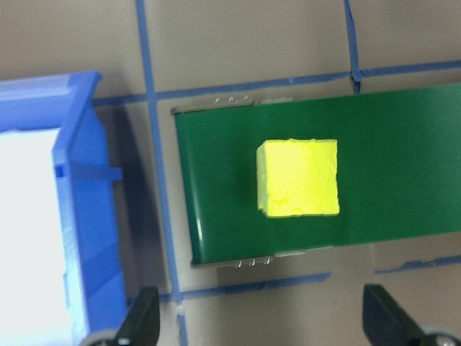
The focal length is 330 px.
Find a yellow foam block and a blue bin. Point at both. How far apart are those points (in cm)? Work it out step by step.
Yellow foam block: pixel (297, 169), depth ~ 29.8 cm
Blue bin: pixel (53, 101), depth ~ 32.7 cm
Difference across the image ~ 24.3 cm
Depth difference = 32.7 - 29.8 = 2.9 cm
Straight-line distance = sqrt(difference across the image**2 + depth difference**2) = sqrt(24.3**2 + 2.9**2) = 24.5 cm
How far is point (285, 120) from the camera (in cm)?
32.2
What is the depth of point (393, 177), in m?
0.325
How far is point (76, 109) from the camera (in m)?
0.294
